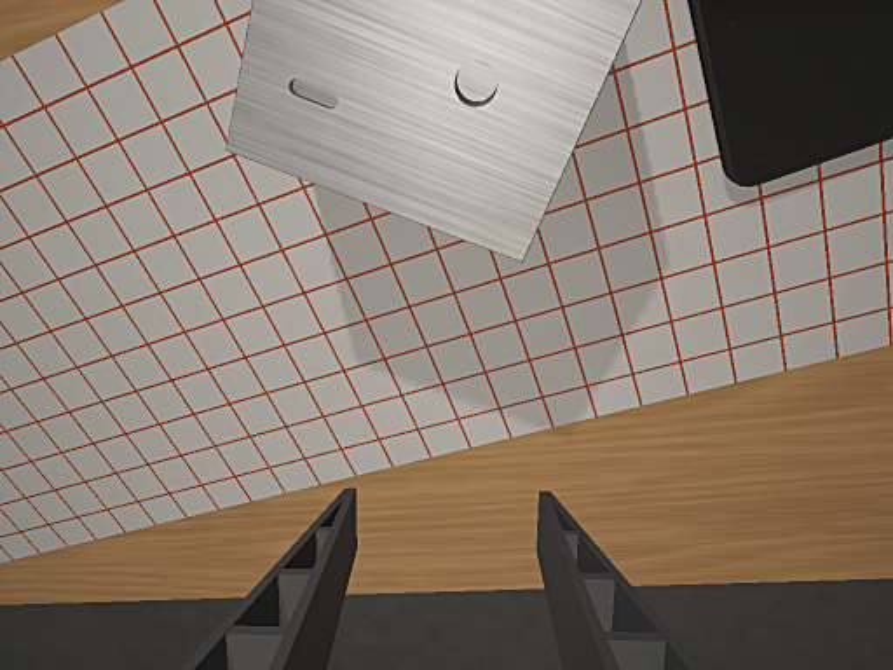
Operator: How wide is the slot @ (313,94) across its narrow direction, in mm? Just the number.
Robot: 5
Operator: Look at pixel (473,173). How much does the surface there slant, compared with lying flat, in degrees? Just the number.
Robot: 0
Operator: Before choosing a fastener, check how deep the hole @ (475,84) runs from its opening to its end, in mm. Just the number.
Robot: 13
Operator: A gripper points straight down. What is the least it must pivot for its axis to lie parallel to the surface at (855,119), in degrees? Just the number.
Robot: 90
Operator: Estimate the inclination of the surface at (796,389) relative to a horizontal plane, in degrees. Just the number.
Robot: 0
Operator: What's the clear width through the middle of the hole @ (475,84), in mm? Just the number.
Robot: 12
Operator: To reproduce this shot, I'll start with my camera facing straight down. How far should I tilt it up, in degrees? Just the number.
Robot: 28
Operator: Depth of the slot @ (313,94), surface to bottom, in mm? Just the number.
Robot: 4
